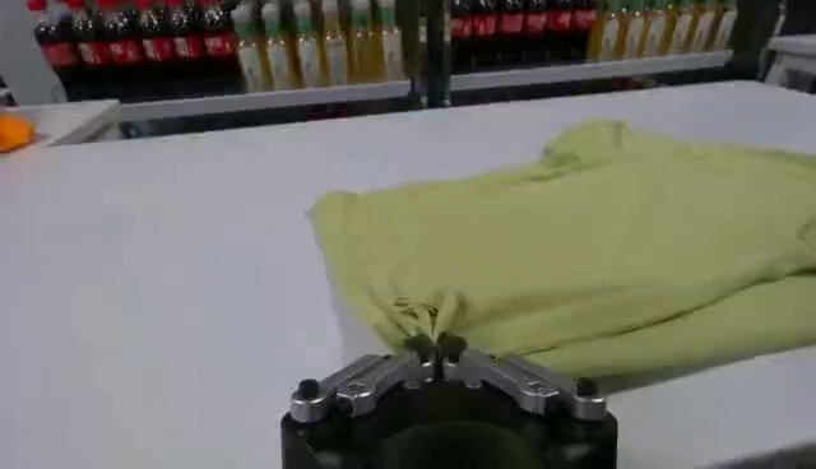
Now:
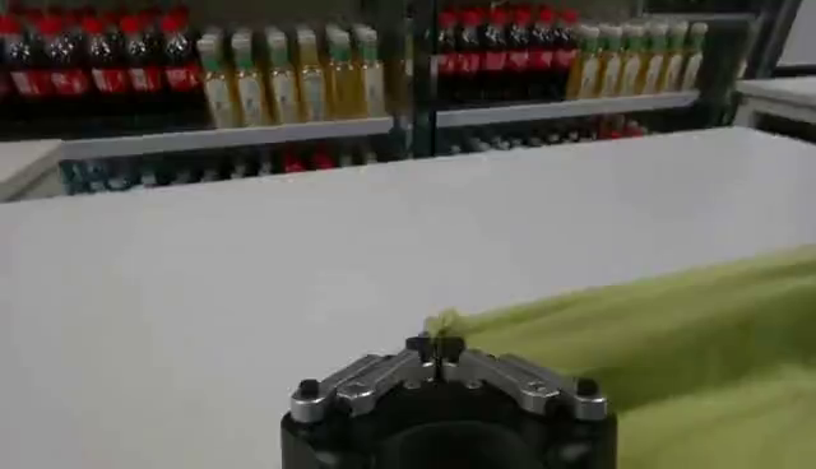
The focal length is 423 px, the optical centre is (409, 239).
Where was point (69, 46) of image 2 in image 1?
[124, 19]
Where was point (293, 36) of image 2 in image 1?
[318, 4]
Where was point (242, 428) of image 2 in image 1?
[228, 284]
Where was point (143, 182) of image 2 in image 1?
hidden
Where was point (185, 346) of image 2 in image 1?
[196, 237]
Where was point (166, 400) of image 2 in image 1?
[179, 267]
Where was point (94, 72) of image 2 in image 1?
[145, 41]
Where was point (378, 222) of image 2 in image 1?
[363, 159]
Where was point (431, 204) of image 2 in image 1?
[413, 146]
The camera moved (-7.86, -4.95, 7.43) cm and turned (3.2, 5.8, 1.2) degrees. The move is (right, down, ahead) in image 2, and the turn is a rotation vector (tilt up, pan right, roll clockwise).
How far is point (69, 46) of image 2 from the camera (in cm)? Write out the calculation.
In image 1: (124, 19)
Lens distortion: small
Corrected for the turn = (124, 19) rotated by (-3.2, -5.8, -1.2) degrees = (62, 39)
Shift in x = 62 − 69 = -7 px, too small to triangulate
Depth ≈ 84.3 cm
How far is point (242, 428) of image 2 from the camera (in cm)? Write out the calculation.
In image 1: (228, 284)
Lens distortion: small
Corrected for the turn = (228, 284) rotated by (-3.2, -5.8, -1.2) degrees = (174, 315)
Shift in y = 315 − 428 = -113 px
Pixels from centre = 315 − 239 = 76 px
Depth = (focal length × move down − pixels from centre × move ahead) / shift = (423 × (-4.95) − 76 × 7.43) / (-113) = (-2093.85 − 564.68) / (-113) = -2658.53 / (-113) = 23.5 cm
